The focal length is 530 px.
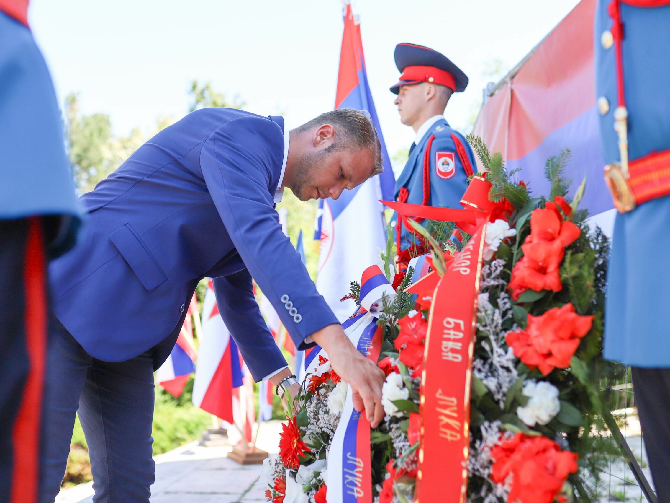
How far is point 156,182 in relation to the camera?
166 centimetres

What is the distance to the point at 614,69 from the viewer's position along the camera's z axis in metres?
0.94

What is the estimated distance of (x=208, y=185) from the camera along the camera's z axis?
153 cm

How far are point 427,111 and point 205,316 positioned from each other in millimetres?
3032

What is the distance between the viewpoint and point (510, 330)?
1125 mm

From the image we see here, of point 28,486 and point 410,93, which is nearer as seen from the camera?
point 28,486

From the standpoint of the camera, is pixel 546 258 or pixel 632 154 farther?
pixel 546 258

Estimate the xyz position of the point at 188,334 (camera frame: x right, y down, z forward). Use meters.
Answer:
(-1.72, 0.98, 6.22)

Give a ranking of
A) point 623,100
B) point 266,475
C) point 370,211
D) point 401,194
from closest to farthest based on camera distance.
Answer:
point 623,100 < point 266,475 < point 401,194 < point 370,211

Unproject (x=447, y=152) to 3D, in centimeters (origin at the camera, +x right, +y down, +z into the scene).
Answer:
(59, -51, 276)

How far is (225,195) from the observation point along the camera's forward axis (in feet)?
4.79

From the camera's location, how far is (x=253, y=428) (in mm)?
5642

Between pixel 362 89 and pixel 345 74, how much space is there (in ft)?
0.68

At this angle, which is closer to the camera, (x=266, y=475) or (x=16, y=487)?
(x=16, y=487)

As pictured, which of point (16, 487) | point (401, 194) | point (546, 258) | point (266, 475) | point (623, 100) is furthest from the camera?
point (401, 194)

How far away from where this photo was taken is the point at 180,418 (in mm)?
7748

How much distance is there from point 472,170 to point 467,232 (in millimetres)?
1425

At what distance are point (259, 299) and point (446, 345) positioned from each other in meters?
5.74

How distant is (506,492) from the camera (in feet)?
3.23

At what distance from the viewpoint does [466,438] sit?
3.36 ft

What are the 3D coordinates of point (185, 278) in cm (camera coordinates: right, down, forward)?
(-47, 9, 168)

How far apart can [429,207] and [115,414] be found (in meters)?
1.20

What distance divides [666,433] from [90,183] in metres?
26.5
